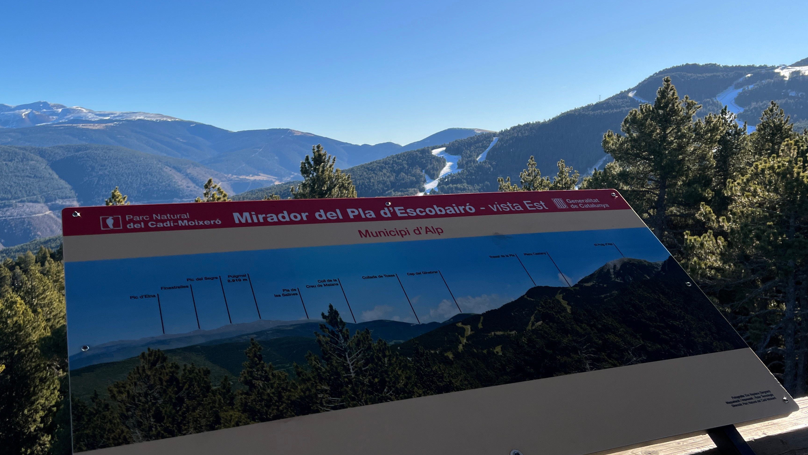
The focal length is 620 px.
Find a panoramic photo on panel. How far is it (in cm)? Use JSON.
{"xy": [367, 322], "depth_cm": 93.5}
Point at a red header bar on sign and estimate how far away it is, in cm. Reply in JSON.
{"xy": [326, 208], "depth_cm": 108.5}
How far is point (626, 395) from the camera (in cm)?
95.1
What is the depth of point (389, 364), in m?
0.899
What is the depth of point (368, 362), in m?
0.888
